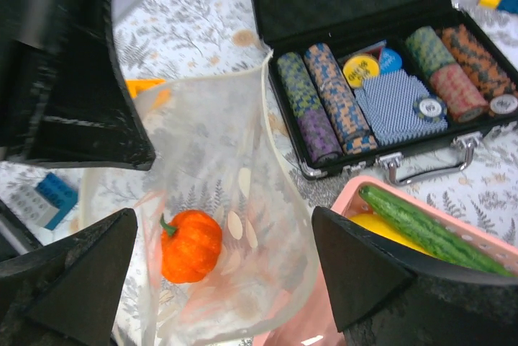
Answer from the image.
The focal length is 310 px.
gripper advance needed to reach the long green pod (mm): 69
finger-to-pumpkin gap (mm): 196
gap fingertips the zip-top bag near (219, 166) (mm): 301
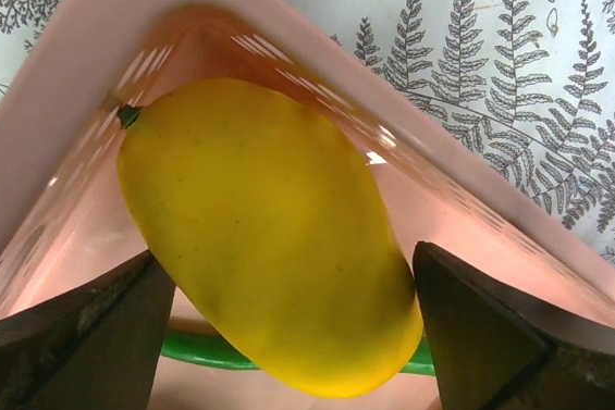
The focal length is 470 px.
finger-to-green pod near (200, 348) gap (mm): 63
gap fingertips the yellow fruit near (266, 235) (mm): 37
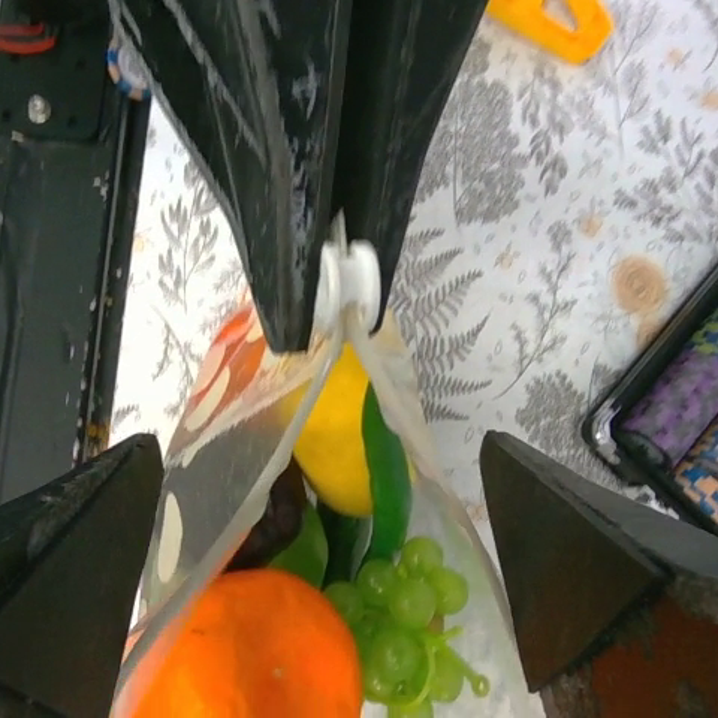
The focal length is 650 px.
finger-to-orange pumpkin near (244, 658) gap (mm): 80
